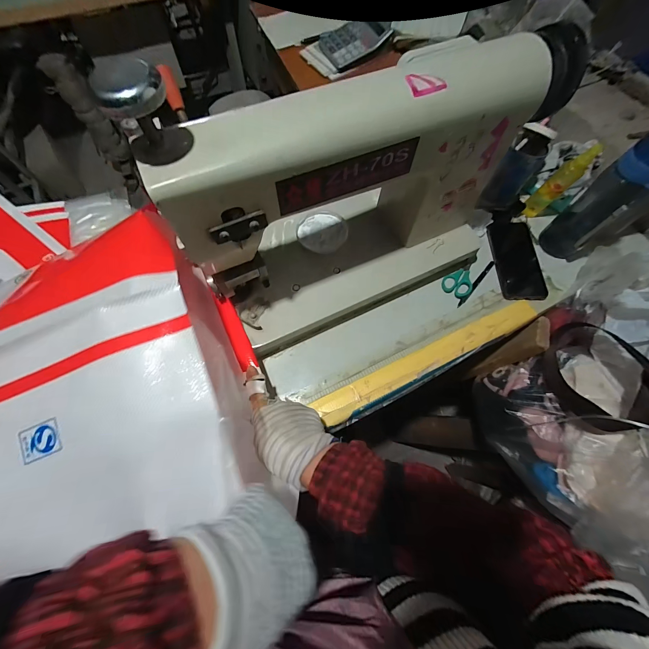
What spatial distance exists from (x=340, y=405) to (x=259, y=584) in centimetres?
28.2

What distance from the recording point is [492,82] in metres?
0.306

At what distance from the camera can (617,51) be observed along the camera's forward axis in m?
0.662

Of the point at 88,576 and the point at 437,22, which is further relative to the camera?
the point at 437,22

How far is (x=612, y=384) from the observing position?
50.1 centimetres

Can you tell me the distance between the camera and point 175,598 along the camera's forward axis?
0.149 meters

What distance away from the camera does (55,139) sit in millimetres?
1688

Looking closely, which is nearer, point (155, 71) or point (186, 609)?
point (186, 609)

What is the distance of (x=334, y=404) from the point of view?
45.4cm

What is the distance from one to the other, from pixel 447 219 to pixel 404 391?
0.299m

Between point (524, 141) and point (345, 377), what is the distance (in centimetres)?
56.6

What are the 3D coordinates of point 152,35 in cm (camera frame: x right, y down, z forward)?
(-75.2, -126.2, 125.7)

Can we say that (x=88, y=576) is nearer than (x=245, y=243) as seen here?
Yes

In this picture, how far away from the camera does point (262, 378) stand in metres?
0.404

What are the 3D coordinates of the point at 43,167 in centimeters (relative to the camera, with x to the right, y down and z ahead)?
(-144.1, -80.7, 147.7)

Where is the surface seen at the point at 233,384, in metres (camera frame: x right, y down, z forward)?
(-0.096, 0.063, 0.302)

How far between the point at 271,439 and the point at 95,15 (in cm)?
177.5

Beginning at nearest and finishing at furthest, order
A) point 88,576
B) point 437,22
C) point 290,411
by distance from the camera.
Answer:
point 88,576, point 290,411, point 437,22

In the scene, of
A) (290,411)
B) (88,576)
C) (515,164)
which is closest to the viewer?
(88,576)

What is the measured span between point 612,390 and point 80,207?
3.349 ft

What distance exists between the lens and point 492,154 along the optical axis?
1.277 ft

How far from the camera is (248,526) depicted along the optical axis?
0.204 metres

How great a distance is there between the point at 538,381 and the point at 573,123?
638 mm
